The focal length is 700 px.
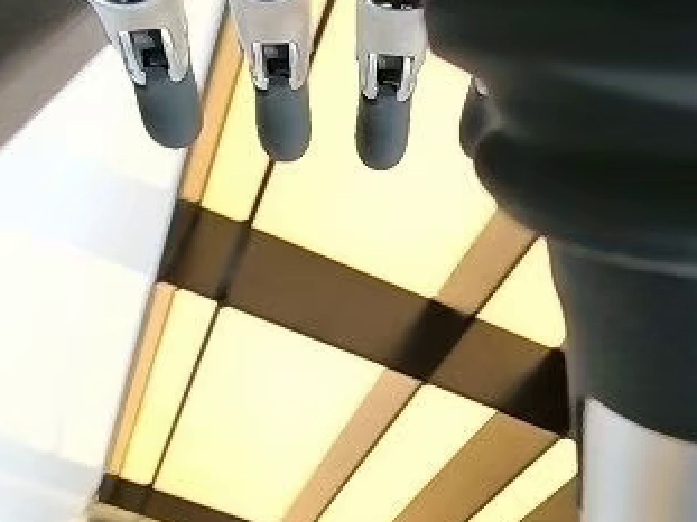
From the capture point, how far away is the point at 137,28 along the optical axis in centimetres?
14.7

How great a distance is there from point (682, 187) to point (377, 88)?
129 mm

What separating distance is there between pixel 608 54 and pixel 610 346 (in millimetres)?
28

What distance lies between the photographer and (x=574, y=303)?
0.238ft

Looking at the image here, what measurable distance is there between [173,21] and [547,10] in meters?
0.110

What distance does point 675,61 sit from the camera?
0.175ft

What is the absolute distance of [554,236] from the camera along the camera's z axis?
6.6cm

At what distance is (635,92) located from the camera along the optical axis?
56mm

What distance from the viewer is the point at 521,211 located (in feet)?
0.223

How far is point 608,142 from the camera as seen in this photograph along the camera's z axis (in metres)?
0.061

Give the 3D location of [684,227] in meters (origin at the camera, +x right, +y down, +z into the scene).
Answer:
(0.027, -0.003, 0.057)

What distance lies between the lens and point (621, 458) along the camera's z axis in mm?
74

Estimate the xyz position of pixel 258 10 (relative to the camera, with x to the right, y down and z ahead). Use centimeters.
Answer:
(-2.0, -5.7, 16.3)

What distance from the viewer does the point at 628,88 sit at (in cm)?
5.7

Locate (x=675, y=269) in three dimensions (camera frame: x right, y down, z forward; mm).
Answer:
(27, 1, 59)
